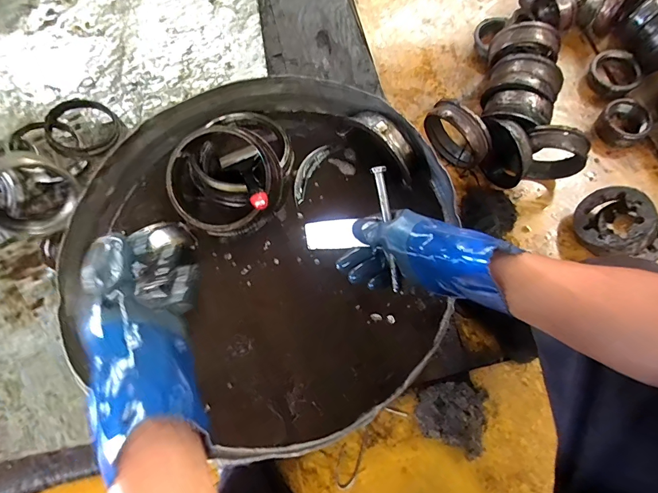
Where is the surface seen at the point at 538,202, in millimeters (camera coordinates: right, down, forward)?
(572, -119, 1008)

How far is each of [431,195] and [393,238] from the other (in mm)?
242

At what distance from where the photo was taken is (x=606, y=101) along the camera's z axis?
1.126 meters

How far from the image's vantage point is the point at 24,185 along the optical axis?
1.057 metres

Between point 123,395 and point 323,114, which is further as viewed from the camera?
point 323,114

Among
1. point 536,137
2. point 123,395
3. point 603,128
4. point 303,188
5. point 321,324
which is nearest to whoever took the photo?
point 123,395

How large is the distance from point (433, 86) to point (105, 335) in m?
1.114

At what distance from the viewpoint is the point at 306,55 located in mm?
1181

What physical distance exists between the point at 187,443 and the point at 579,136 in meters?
0.968

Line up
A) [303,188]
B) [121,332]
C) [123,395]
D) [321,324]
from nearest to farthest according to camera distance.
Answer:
[123,395], [121,332], [321,324], [303,188]

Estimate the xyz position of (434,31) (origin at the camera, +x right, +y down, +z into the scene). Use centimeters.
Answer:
(34.4, -69.3, 123.0)

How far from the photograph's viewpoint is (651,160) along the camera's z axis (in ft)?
3.327

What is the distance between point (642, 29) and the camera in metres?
1.080

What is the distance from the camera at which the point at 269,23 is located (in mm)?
1217

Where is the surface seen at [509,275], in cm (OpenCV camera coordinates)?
(18.0, 2.9, 37.3)

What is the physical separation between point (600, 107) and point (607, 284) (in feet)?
3.421

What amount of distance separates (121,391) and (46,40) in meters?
1.434

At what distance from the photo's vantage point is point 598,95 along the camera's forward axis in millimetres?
1119

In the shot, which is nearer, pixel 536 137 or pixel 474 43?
pixel 536 137

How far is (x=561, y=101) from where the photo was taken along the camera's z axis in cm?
111.5

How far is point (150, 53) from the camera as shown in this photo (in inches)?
48.16

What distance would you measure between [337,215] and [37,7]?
1.367m

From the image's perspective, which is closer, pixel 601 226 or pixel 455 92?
pixel 601 226
